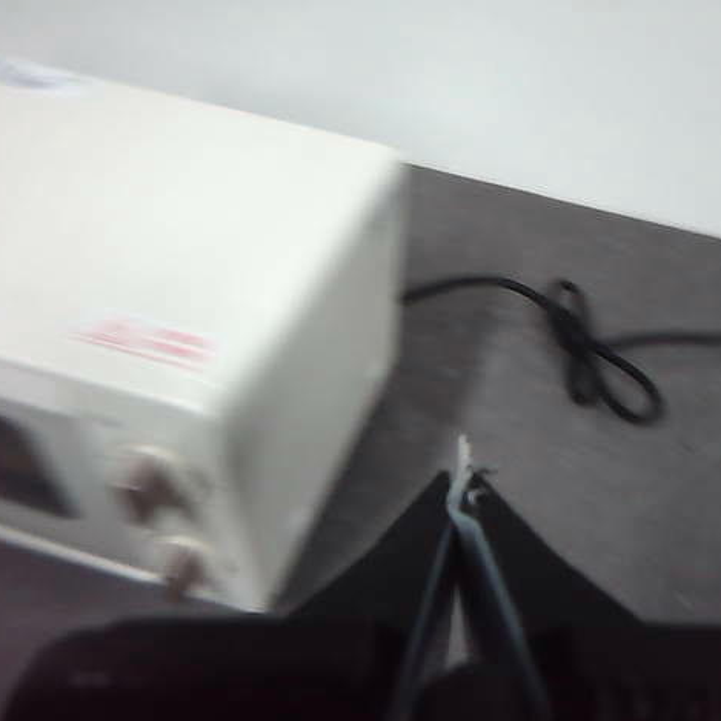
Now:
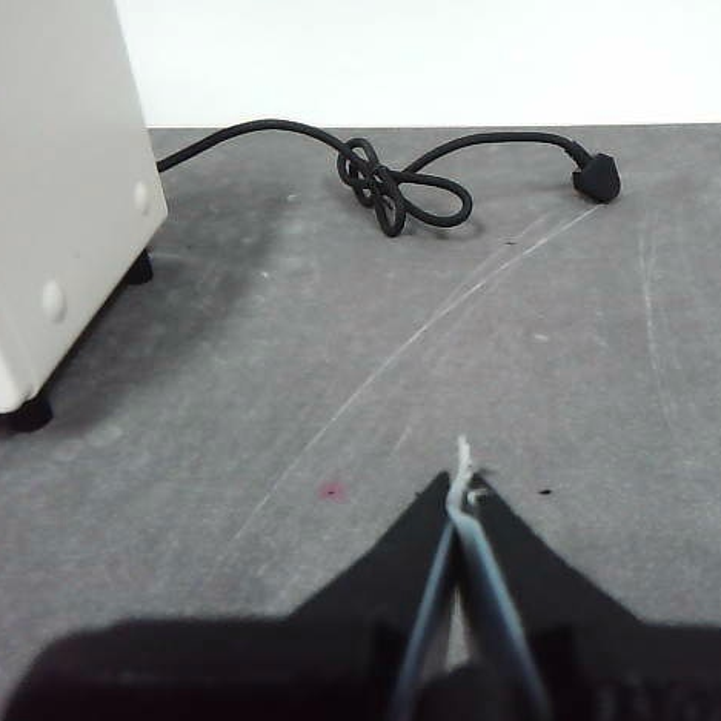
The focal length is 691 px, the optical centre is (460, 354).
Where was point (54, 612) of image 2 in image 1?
out of view
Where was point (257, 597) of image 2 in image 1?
out of view
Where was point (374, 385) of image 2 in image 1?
hidden
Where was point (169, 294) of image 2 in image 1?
[382, 437]
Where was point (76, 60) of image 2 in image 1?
[360, 309]
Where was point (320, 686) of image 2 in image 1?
on the gripper
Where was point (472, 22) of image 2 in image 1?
out of view
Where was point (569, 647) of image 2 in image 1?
on the gripper
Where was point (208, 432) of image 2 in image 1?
hidden
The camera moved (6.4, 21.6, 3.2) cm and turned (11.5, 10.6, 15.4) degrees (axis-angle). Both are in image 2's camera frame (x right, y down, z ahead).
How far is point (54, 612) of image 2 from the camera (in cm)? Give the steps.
Match in image 1: out of view, so can't triangulate
Estimated depth ≈ 23.9 cm
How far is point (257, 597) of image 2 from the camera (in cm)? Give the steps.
Match in image 1: out of view, so can't triangulate
Estimated depth ≈ 24.5 cm
